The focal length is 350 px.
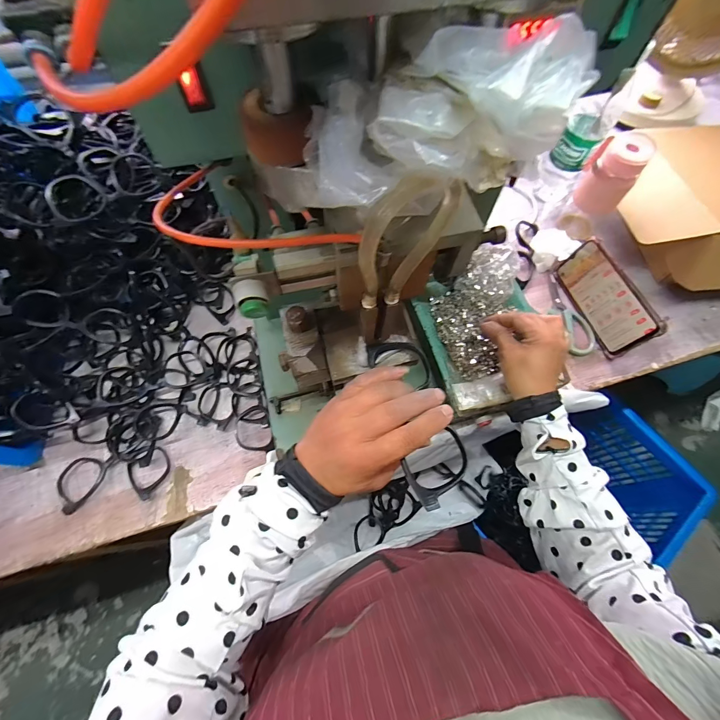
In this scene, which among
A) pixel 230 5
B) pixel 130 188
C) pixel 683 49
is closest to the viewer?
pixel 230 5

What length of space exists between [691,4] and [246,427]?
1.016 metres

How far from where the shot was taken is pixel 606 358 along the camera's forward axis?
518mm

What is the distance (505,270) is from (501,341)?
123 mm

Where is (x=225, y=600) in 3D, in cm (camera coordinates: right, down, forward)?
(-9.8, 17.7, 25.9)

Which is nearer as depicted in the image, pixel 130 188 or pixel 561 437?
pixel 561 437

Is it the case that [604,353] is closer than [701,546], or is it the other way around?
[604,353]

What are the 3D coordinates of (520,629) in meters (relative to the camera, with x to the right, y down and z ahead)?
(0.104, 0.175, 0.229)

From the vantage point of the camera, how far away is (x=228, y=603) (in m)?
0.258

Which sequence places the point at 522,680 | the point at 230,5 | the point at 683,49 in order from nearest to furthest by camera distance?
the point at 230,5, the point at 522,680, the point at 683,49

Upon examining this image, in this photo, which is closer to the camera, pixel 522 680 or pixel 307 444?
pixel 522 680

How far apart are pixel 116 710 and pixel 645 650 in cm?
33.1

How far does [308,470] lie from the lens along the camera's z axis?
28.2 cm

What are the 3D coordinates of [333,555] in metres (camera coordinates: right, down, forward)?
(-0.037, 0.274, 0.493)

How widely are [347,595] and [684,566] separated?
131.4cm

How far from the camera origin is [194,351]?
1.593 feet

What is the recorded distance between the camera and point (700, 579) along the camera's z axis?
106.7 centimetres

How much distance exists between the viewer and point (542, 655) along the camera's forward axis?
0.213 m

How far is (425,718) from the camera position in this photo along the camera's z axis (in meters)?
0.194

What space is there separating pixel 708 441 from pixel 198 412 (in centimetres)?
161.3

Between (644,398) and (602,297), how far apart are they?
105.3 cm

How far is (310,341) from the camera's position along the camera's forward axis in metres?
0.304

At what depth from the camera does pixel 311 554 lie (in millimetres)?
476
